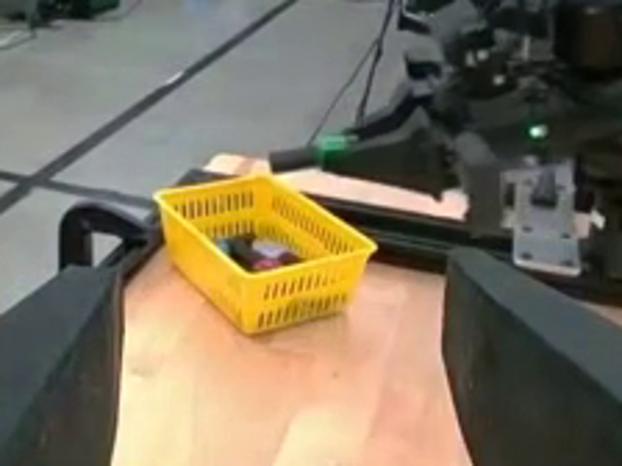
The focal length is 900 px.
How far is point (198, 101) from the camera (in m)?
3.814
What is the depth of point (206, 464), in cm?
50.7
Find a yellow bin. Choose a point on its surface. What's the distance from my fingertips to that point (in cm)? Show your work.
Where the fingertips would meet: at (279, 282), depth ≈ 11.0 cm
Yellow bin: at (234, 209), depth ≈ 75.8 cm
Ahead = object depth - fingertip depth = 75.8 - 11.0 = 64.8 cm
Right of the fingertips ≈ 2.2 cm
Down from the fingertips ≈ 5.2 cm
Straight-line distance = √(ahead² + right² + down²) = √(64.8² + 2.2² + 5.2²) = 65.0 cm
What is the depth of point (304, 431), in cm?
53.6
